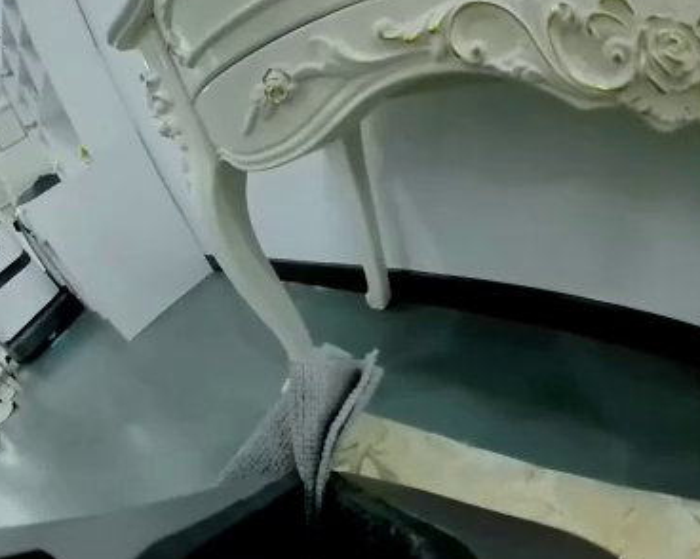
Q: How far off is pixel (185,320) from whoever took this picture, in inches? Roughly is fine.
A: 45 in
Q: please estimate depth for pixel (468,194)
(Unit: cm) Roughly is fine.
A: 61 cm
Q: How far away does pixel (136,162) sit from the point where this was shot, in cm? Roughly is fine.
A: 107 cm
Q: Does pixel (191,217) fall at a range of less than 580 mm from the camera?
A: No
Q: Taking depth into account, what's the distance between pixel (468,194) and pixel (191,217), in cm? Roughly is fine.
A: 121 cm
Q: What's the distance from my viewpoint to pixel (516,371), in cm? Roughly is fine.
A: 59 cm
